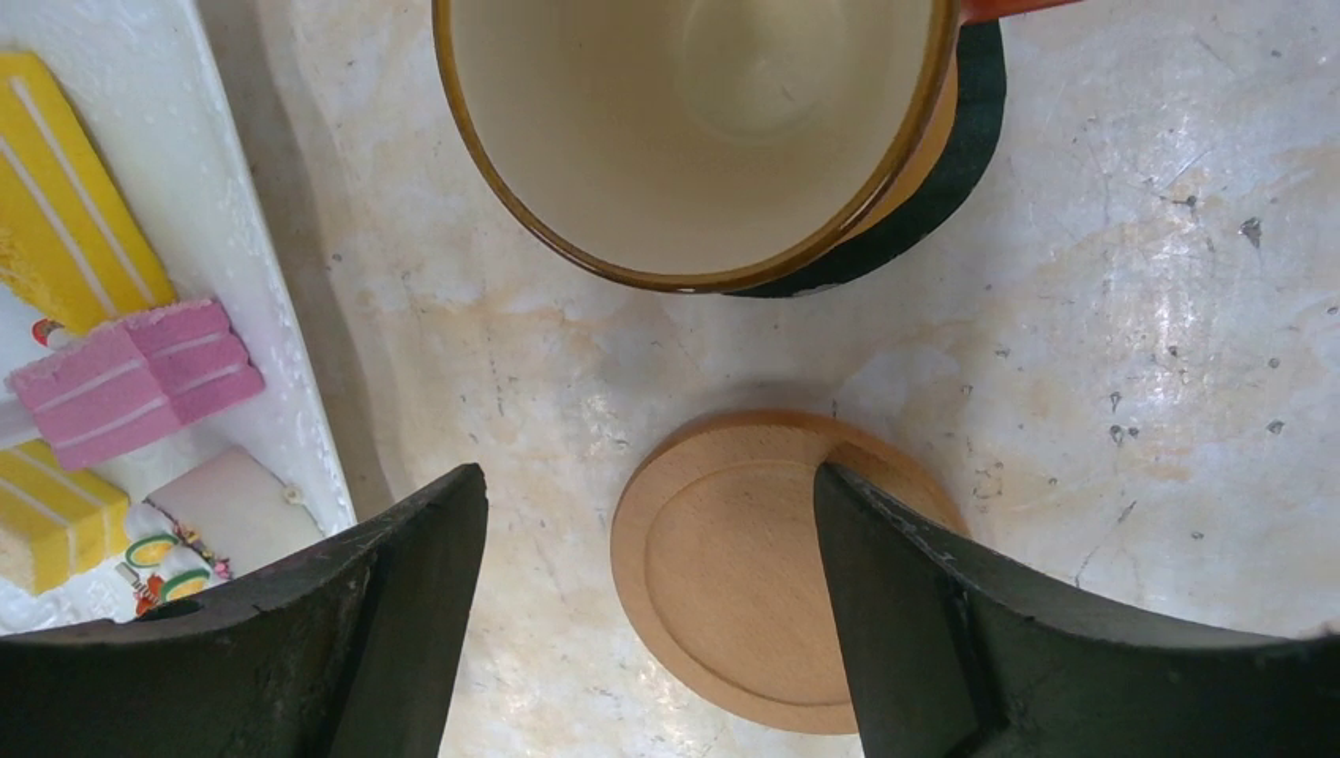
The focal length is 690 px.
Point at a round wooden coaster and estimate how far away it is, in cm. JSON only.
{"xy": [743, 585], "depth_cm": 16.7}
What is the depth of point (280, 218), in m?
0.184
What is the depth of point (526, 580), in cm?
20.2
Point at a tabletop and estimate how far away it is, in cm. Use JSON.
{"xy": [1138, 316], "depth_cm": 12.4}
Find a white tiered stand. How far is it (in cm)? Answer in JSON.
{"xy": [198, 190], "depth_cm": 18.5}
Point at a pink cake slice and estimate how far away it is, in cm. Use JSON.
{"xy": [135, 379], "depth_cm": 18.1}
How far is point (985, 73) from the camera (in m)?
0.118
